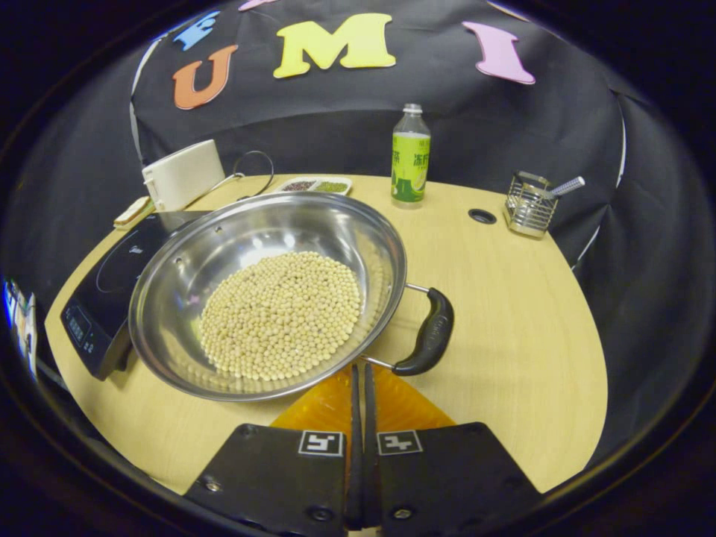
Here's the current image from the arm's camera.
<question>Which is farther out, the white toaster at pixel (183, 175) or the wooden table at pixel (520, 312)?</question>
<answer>The white toaster.</answer>
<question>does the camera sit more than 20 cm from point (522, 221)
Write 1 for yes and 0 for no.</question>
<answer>1</answer>
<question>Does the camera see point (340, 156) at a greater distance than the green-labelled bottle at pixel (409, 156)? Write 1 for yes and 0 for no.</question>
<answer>1</answer>
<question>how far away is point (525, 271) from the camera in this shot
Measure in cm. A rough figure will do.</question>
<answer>27 cm.</answer>
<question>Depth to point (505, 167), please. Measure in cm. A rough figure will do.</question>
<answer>53 cm.</answer>
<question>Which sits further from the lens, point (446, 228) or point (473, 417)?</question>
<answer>Point (446, 228).</answer>
